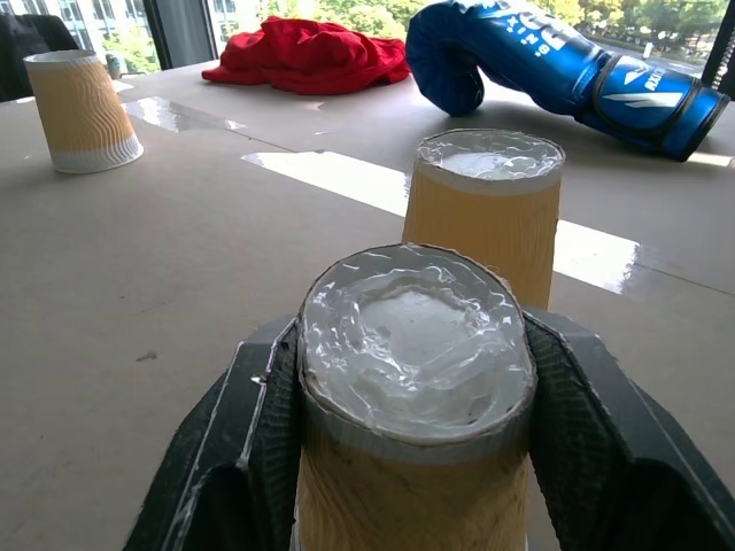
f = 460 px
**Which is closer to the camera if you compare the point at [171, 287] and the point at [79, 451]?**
the point at [79, 451]

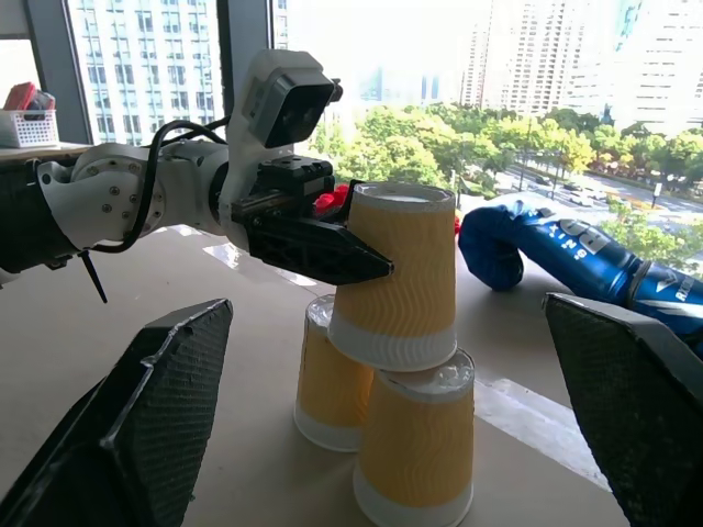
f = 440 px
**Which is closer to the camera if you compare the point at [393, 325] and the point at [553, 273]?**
the point at [393, 325]

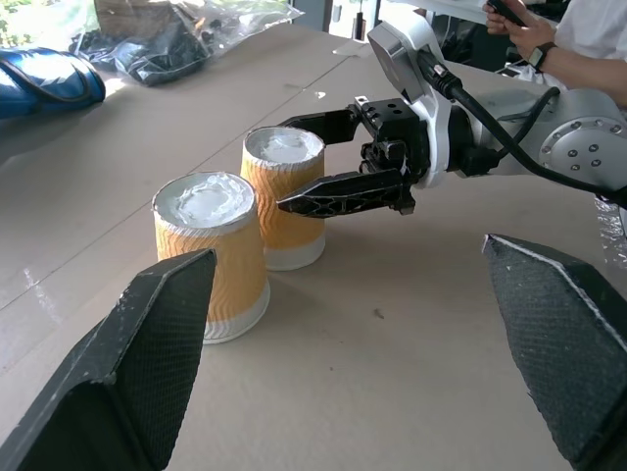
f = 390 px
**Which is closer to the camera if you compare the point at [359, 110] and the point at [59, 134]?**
the point at [359, 110]

